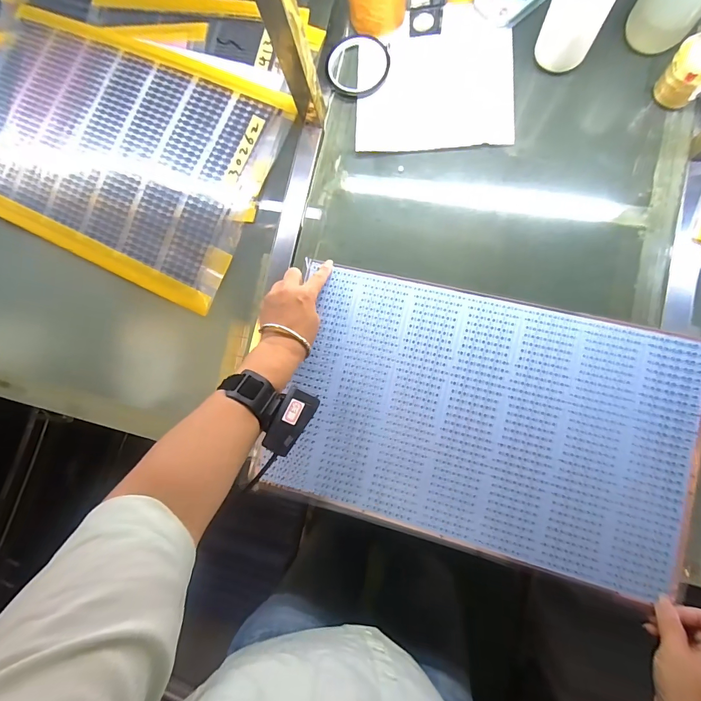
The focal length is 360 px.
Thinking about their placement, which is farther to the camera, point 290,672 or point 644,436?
point 644,436

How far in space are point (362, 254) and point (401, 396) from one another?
200 millimetres

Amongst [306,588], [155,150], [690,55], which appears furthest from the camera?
[306,588]

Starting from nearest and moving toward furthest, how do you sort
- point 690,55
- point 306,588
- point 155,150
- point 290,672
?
point 290,672
point 690,55
point 155,150
point 306,588

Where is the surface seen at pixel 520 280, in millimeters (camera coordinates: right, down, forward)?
(219, -90, 467)

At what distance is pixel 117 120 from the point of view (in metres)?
0.554

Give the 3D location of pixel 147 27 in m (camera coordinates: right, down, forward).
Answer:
(-0.323, -0.515, 0.577)

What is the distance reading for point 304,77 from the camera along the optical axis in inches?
17.37

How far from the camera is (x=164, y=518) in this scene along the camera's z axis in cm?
27.3

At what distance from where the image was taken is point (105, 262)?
22.12 inches

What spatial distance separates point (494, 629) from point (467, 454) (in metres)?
0.893

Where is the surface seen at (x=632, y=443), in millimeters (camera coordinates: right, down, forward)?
(335, 110, 430)

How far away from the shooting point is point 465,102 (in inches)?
19.51

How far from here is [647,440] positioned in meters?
0.427

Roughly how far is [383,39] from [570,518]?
0.680m

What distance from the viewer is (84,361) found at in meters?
0.570

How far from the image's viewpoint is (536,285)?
46.3cm

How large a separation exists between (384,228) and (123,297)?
0.415 m

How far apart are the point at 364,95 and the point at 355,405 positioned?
43.9cm

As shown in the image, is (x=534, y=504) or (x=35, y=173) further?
(x=35, y=173)

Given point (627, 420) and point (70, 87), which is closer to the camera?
point (627, 420)

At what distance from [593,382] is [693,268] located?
0.590 ft

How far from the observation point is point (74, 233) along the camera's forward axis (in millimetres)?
562
